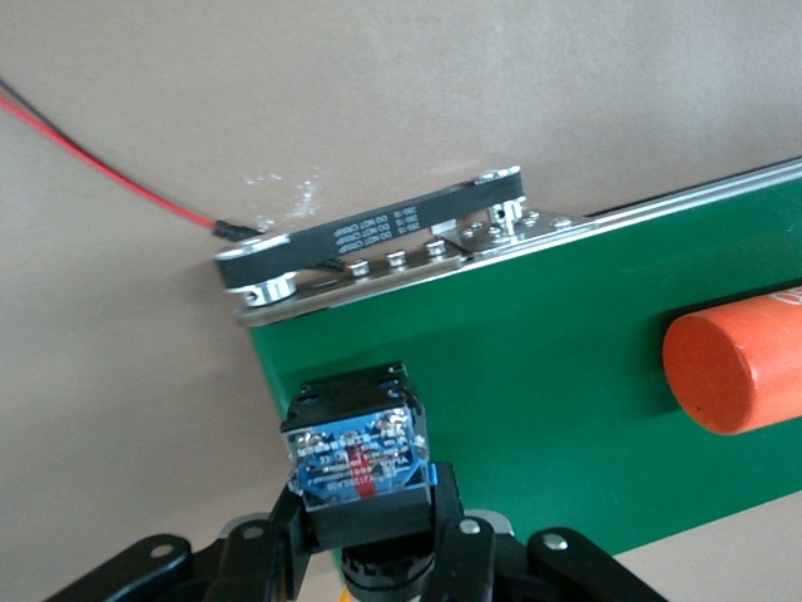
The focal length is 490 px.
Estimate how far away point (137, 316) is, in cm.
22.5
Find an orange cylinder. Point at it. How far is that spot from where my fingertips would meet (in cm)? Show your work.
Where the fingertips would meet: at (374, 490), depth ≈ 16.4 cm
Orange cylinder: at (731, 356), depth ≈ 16.6 cm
Forward = object depth - fingertip depth = 16.6 - 16.4 = 0.2 cm
Right of the fingertips ≈ 12.3 cm
Down from the fingertips ≈ -4.5 cm
Total distance = sqrt(forward^2 + right^2 + down^2) = sqrt(0.2^2 + 12.3^2 + (-4.5)^2) = 13.1 cm
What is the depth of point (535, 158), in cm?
23.7
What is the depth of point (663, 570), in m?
0.330
